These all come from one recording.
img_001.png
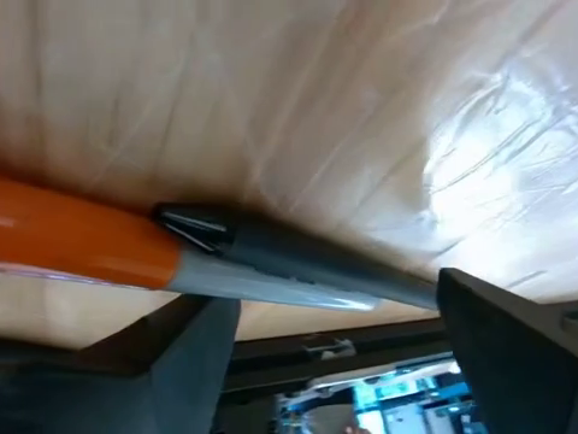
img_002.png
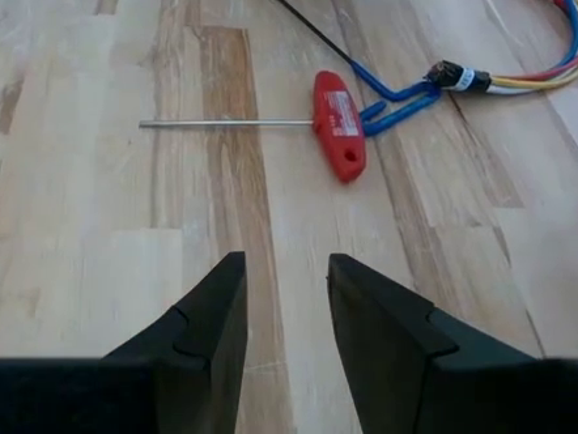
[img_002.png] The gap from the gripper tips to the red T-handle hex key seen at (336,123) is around 0.148 m.
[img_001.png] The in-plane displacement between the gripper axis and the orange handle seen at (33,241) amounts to 0.056 m to the left and 0.029 m up.
